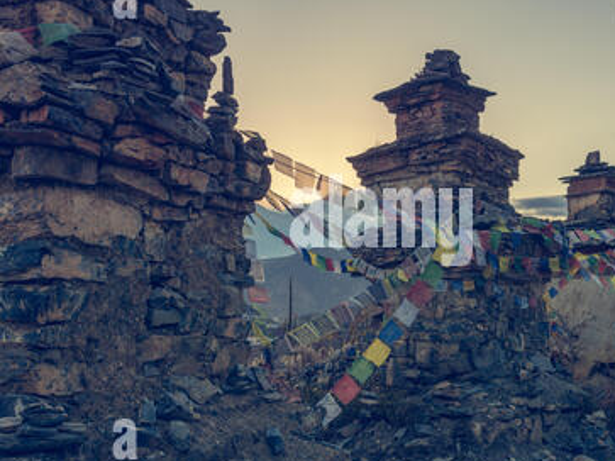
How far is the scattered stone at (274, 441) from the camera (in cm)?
485.2
